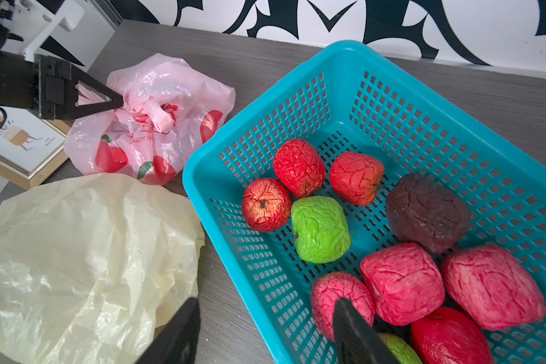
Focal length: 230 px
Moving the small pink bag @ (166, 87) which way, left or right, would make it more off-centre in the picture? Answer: left
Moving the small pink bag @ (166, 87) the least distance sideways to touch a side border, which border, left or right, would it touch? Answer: left
